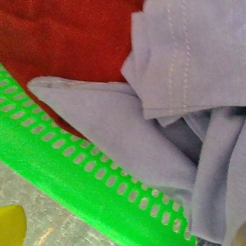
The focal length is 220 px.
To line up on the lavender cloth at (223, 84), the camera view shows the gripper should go up.
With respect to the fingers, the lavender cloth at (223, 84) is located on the right.
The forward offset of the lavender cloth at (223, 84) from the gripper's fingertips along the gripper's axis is 2 cm.
